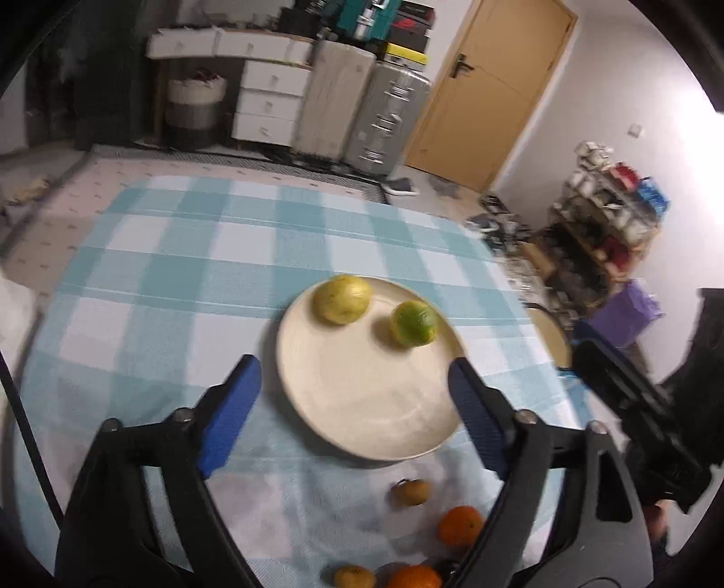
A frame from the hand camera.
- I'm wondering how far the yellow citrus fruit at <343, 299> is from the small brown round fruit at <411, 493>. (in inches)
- About 7.3in
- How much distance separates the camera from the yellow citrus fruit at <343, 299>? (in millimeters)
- About 260mm
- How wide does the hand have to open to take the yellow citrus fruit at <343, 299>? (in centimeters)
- About 5.4cm
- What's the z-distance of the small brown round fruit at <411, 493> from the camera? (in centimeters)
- About 17.1cm
